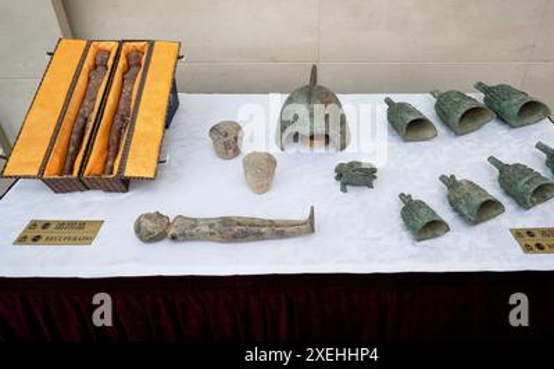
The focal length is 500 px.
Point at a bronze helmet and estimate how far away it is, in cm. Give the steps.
Location: (313, 117)
Endpoints: (283, 104), (349, 132)
Span in the image = √((349 - 283)² + (132 - 104)²) = 72 px
True span ≈ 23.1 cm
Depth = focal length × true span / span in the image = 500 × 23.1 / 72 = 160.4 cm
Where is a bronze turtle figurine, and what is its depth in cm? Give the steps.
Location: (356, 174)
Endpoints: (335, 176), (376, 172)
Span in the image = √((376 - 335)² + (176 - 172)²) = 41 px
True span ≈ 12.9 cm
Depth = focal length × true span / span in the image = 500 × 12.9 / 41 = 157.3 cm
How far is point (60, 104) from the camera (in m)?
1.569
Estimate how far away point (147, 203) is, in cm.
148.7
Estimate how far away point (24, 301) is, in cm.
130.2
